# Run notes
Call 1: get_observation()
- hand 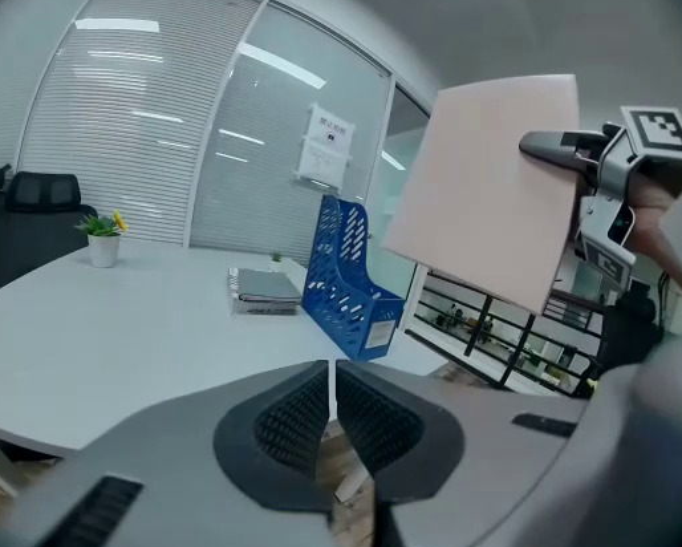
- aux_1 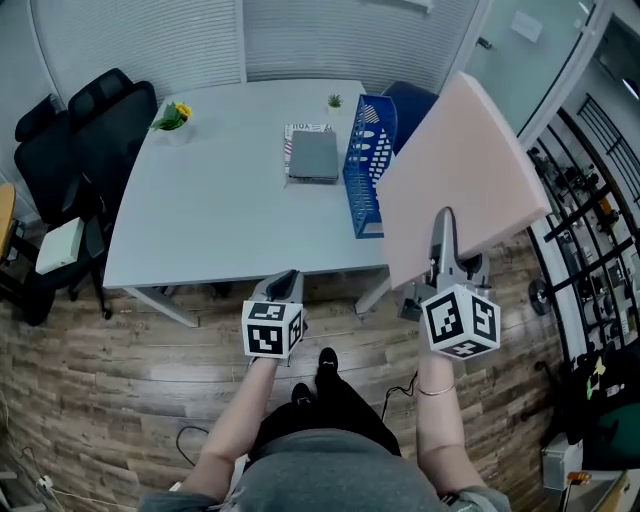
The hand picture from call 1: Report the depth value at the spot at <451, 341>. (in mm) 2117 mm
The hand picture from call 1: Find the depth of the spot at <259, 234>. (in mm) 1032 mm
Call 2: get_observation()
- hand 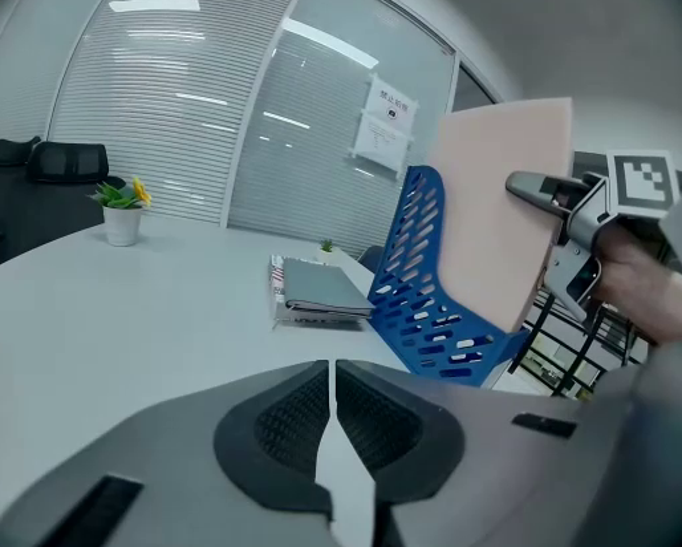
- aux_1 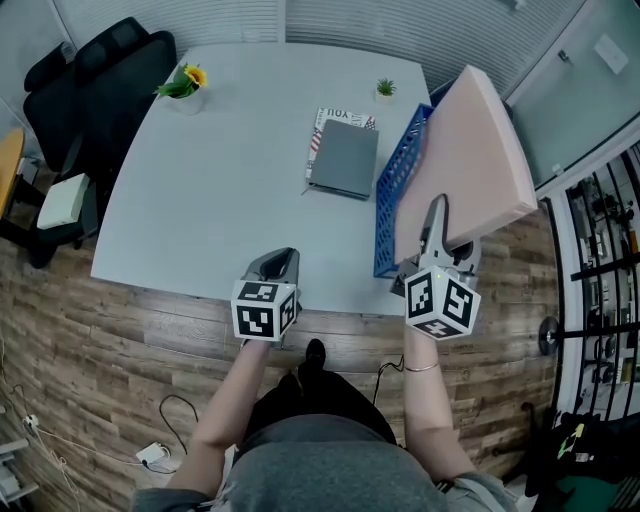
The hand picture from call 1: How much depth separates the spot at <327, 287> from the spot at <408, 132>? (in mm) 1401 mm
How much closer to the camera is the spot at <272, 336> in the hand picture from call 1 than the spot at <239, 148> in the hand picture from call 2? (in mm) 323 mm
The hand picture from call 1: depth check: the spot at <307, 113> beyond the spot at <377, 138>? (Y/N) N
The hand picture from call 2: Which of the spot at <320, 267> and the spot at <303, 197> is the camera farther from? the spot at <303, 197>
